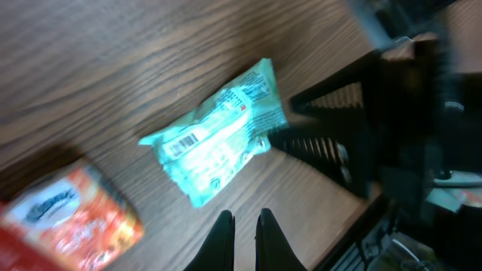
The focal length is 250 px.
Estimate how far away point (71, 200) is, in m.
0.159
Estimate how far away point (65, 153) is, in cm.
17.4
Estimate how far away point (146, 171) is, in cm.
20.6
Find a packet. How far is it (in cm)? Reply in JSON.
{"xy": [205, 147], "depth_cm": 20.4}
